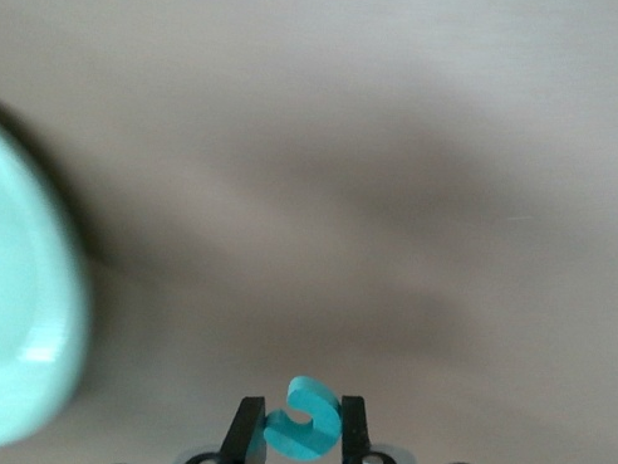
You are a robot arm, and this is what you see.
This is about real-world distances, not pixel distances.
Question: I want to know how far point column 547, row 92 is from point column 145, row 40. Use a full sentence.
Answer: Point column 547, row 92 and point column 145, row 40 sit about 158 millimetres from each other.

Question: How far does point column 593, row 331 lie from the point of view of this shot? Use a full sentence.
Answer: Measured from the camera, point column 593, row 331 is 198 millimetres away.

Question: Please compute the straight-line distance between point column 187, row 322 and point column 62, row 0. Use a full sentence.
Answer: The distance separating point column 187, row 322 and point column 62, row 0 is roughly 147 millimetres.

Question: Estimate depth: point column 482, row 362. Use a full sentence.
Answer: Seen from the camera, point column 482, row 362 lies at a depth of 212 millimetres.

